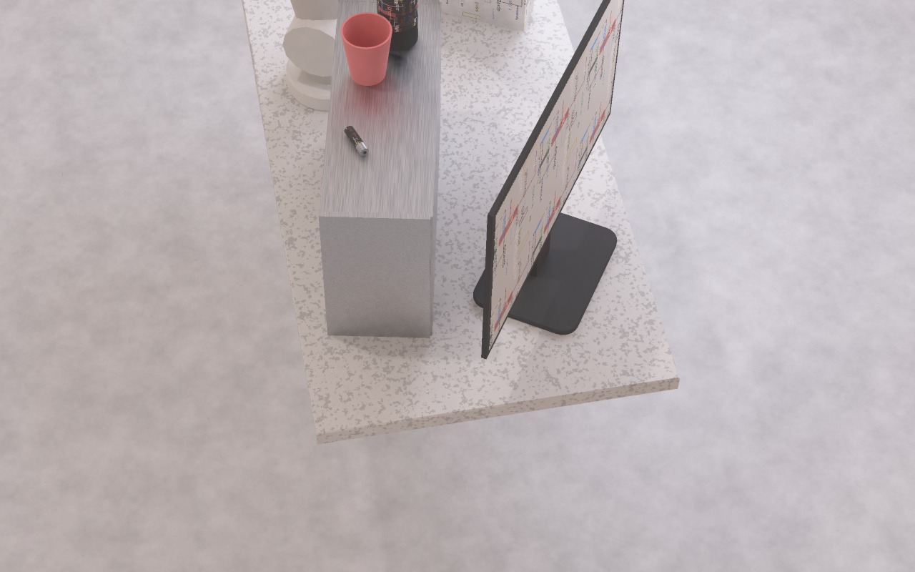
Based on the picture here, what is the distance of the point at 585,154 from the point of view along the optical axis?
2728mm

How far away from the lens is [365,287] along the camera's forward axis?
2572 millimetres

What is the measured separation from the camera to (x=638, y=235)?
11.793 feet

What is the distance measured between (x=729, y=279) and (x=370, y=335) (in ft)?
3.597

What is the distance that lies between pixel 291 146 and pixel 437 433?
686 mm

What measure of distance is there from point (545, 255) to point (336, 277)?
1.202 ft

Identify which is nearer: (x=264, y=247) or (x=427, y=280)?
(x=427, y=280)

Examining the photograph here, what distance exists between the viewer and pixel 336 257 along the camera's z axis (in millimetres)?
2516

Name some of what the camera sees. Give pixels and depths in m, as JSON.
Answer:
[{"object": "cup", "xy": [367, 46], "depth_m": 2.605}]

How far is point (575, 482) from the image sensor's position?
324.1 cm

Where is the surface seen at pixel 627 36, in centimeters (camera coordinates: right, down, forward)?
(37.9, -55.3, 393.7)

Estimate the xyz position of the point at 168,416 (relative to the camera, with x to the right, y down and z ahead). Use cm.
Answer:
(-54.1, 24.4, 331.5)

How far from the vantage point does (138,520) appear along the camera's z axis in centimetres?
318.1

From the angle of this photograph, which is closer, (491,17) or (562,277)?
(562,277)

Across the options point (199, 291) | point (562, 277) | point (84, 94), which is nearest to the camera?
point (562, 277)

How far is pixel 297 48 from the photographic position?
2.858 metres

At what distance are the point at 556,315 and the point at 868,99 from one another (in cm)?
143.5

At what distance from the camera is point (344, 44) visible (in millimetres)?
2539
